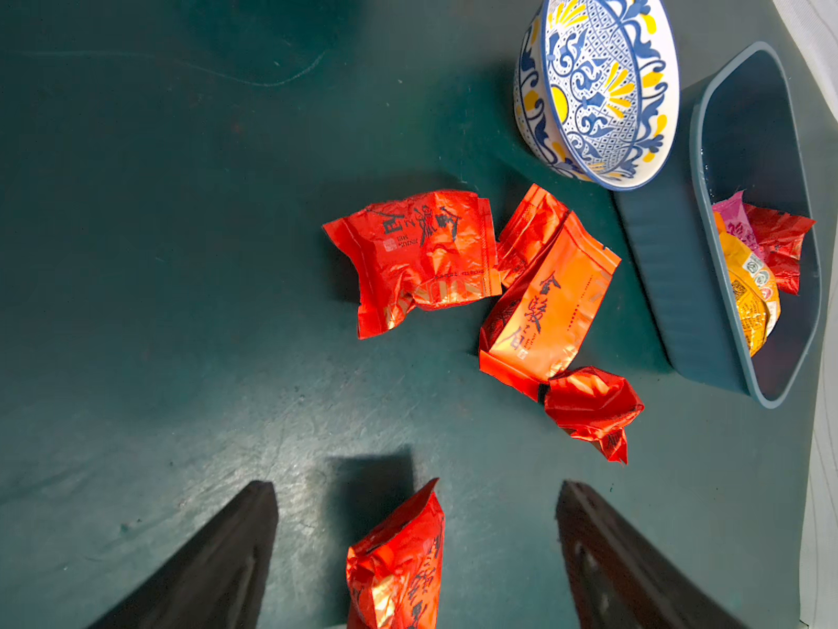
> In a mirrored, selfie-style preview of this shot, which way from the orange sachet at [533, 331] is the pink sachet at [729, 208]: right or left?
left
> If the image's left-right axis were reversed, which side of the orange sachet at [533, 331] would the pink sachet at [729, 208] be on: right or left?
left
